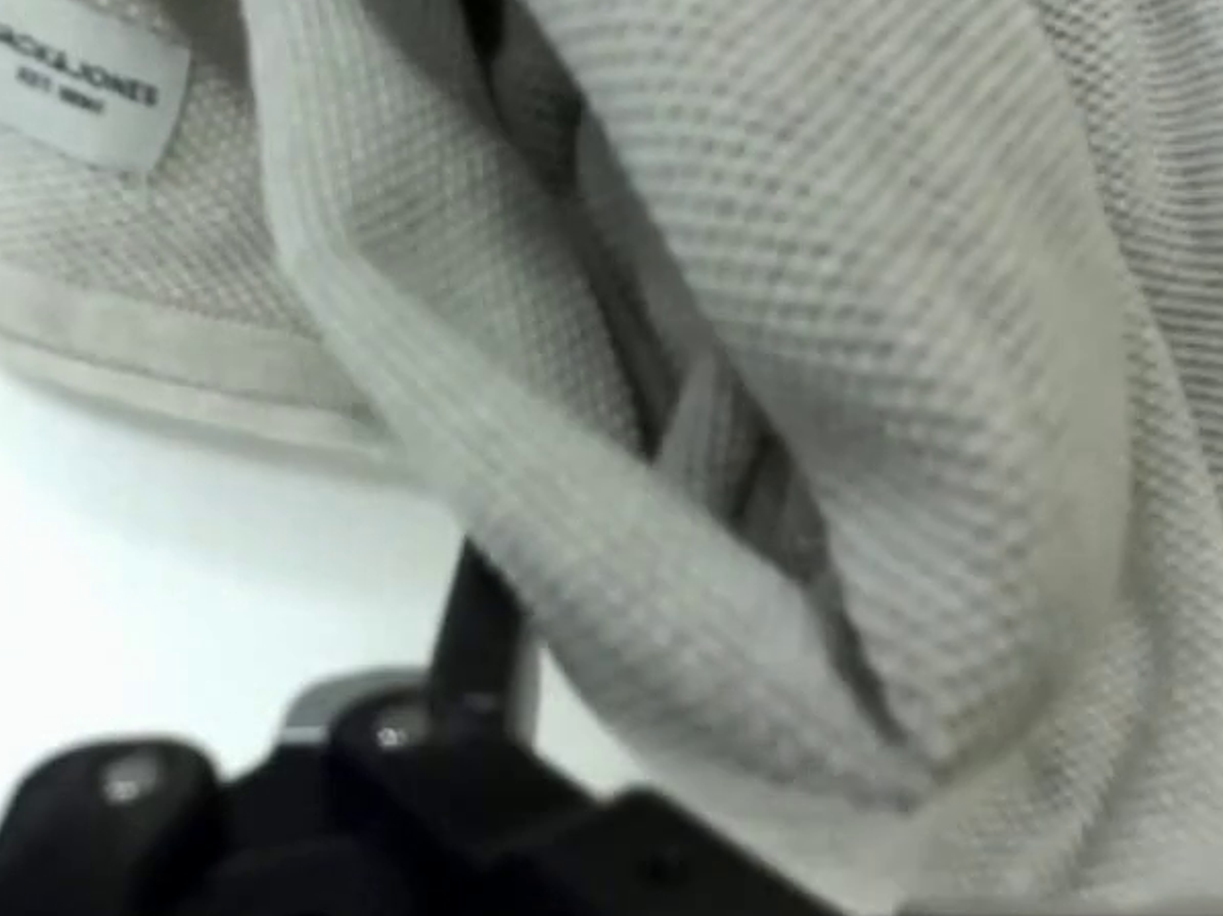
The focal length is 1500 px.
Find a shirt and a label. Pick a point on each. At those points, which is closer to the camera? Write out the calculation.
Shirt: pixel (751, 135), depth ≈ 13.5 cm
Label: pixel (74, 70), depth ≈ 19.9 cm
Comparison: 13.5 < 19.9
Closer to the camera: shirt
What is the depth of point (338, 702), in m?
0.122
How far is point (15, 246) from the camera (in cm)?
20.4
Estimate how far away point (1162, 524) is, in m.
0.174
